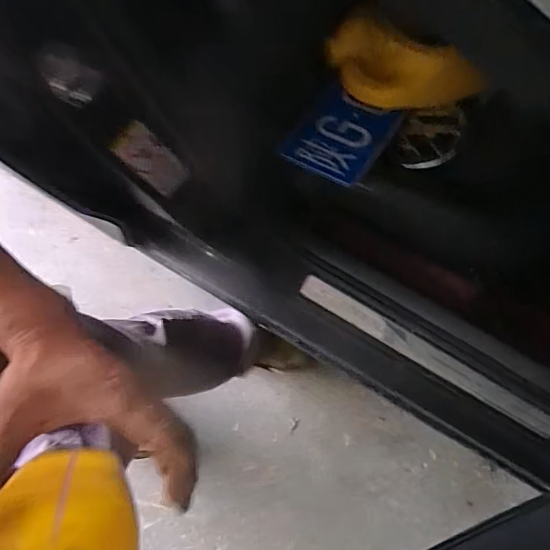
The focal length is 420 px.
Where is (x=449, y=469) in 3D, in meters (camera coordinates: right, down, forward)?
(0.420, 0.467, 0.969)

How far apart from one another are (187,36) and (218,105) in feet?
0.363

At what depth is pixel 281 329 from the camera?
79.6 cm

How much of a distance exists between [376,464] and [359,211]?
2.070 feet

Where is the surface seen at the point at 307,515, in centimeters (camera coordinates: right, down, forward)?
(8.1, 58.6, 101.3)

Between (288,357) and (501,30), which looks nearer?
(501,30)

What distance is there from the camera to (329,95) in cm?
65.0

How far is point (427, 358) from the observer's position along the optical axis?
27.64 inches

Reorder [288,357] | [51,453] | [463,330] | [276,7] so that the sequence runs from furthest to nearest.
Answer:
[288,357], [463,330], [276,7], [51,453]

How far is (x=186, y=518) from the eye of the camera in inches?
40.01

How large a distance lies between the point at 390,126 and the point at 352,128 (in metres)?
0.058

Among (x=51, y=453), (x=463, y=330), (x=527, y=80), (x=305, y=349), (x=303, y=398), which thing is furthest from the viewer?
(x=303, y=398)

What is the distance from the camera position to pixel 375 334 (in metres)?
0.732

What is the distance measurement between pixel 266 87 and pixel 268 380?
0.695 meters

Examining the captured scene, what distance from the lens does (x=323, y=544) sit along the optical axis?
99.6 centimetres

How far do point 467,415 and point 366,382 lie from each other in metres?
0.238

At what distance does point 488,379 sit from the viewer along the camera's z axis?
0.666m

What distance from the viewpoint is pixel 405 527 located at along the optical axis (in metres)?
0.968

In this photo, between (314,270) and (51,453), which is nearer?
(51,453)

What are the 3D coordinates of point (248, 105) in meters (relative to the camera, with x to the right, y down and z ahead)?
(-0.035, -0.239, 0.617)

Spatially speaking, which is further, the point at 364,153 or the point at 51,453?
the point at 364,153

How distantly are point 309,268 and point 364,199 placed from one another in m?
0.165

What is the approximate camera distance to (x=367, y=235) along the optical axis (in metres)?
0.822
